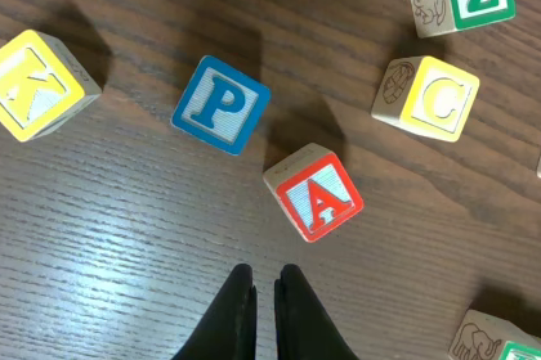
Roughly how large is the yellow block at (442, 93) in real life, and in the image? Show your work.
True span ≈ 3.1 cm
Opposite edges: (426, 134), (453, 66)
Span in pixels = √((453 − 426)² + (134 − 66)²) = 73 px
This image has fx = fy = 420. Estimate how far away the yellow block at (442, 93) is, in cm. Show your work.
Distance = focal length × true span / span in pixels = 420 × 3.1 / 73 = 17.8 cm
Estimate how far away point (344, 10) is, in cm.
19.6
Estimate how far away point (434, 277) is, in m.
0.22
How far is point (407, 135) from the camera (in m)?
0.21
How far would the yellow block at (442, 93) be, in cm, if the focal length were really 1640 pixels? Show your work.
Distance = focal length × true span / span in pixels = 1640 × 3.1 / 73 = 69.6 cm
